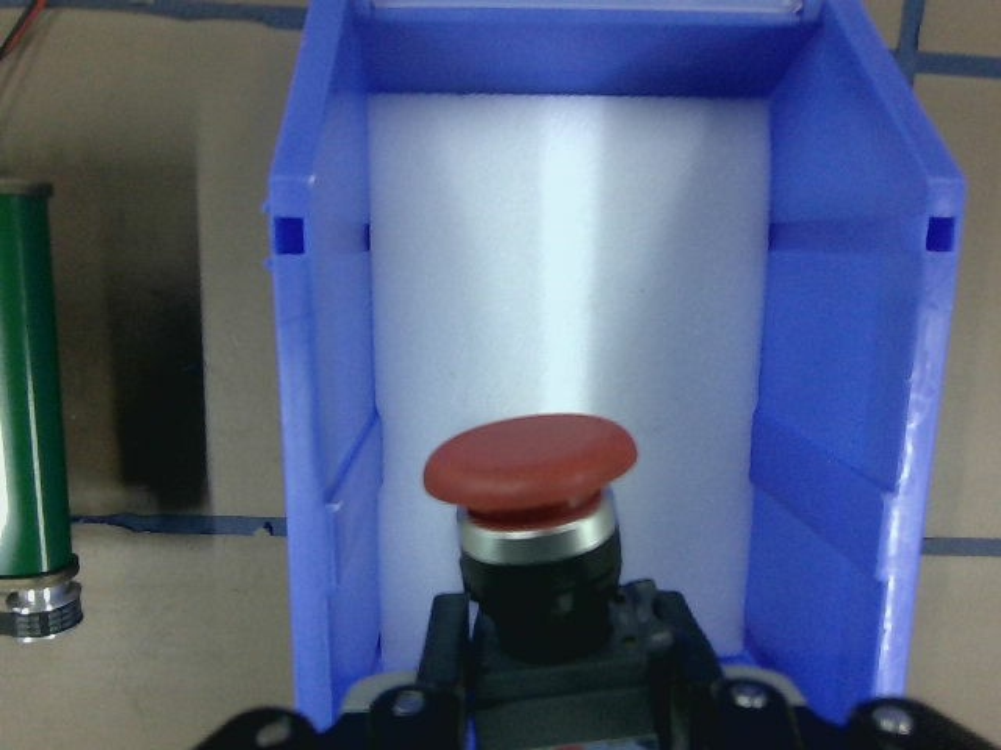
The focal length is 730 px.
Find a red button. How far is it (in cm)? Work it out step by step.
Position in the image: (537, 469)
Edges: (426, 470), (627, 470)
Size in the image = 627 - 426 = 201 px
True size ≈ 4.2 cm
Depth = focal length × true size / size in the image = 730 × 4.2 / 201 = 15.3 cm
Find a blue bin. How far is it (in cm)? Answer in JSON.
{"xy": [867, 183], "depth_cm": 25.0}
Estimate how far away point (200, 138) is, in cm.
33.1
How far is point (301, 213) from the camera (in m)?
0.207
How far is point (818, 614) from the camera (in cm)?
28.7
